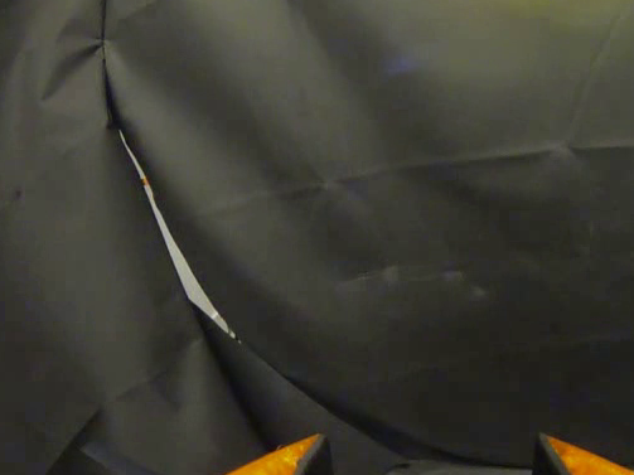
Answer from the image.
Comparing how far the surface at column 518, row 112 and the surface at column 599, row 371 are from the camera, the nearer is the surface at column 518, row 112.
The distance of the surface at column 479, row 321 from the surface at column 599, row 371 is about 0.26 m.
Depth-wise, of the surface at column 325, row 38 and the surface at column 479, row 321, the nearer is the surface at column 325, row 38.
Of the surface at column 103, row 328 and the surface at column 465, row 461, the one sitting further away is the surface at column 465, row 461.
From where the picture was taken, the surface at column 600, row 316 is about 0.53 m away.
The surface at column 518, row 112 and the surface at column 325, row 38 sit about 0.28 m from each other.
